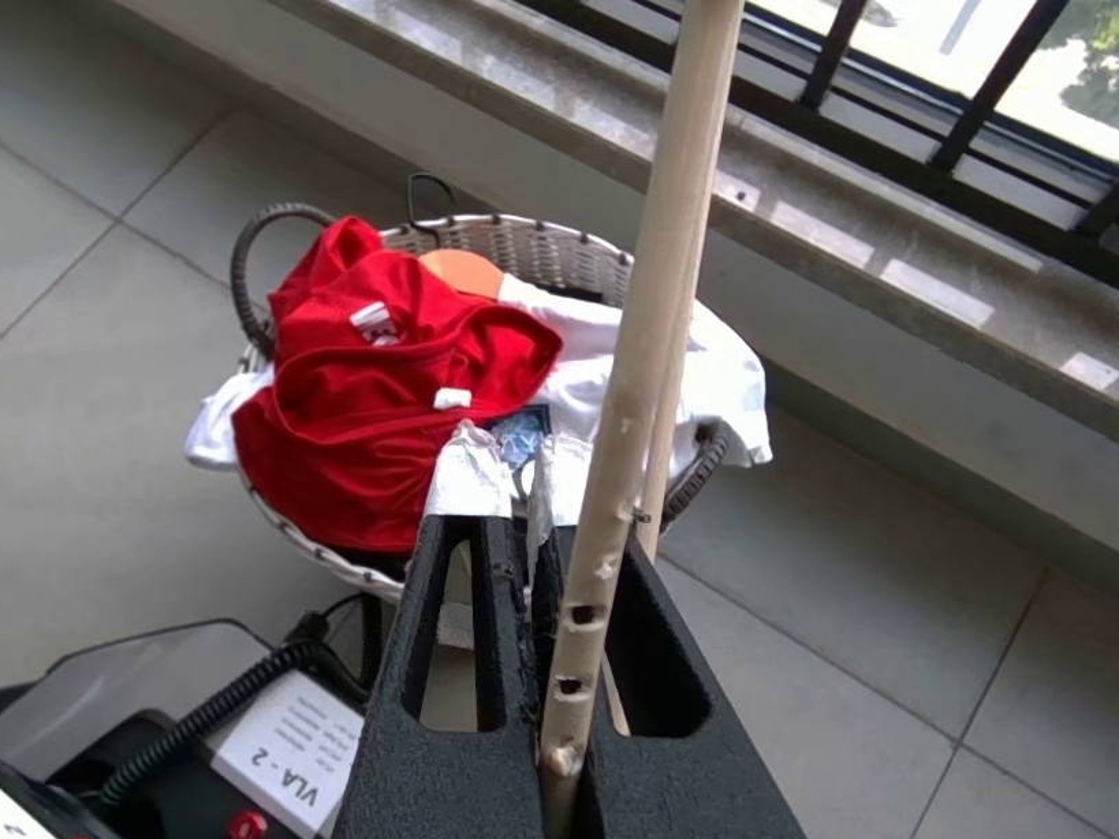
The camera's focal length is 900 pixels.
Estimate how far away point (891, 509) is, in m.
0.992
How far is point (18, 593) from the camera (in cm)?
101.9
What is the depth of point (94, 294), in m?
1.171
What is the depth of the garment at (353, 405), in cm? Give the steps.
Real span ~ 20.8 cm
Edge pixels: (273, 506), (449, 286)
Apparent span = sqrt((449 - 273)**2 + (506 - 286)**2) = 282 px
Depth = focal length * real span / apparent span = 900 * 20.8 / 282 = 66.4 cm
